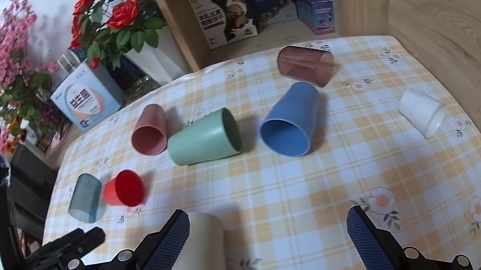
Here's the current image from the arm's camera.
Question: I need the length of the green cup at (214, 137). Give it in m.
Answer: From one end to the other, the green cup at (214, 137) is roughly 0.117 metres.

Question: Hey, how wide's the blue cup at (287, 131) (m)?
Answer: The blue cup at (287, 131) is roughly 0.063 metres across.

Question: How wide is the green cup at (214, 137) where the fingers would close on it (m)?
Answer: The green cup at (214, 137) is approximately 0.062 metres in width.

